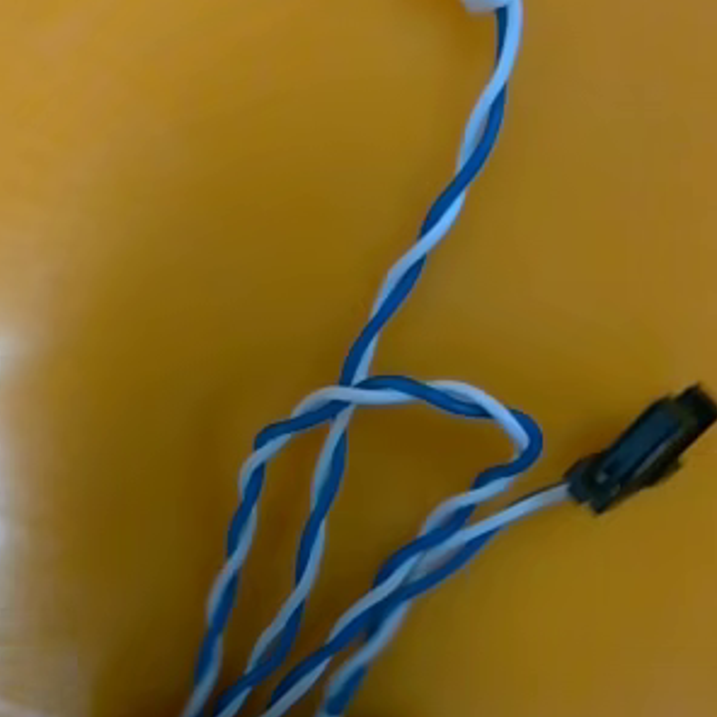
camera-to-black plug distance: 76mm
the black plug long side: 13mm
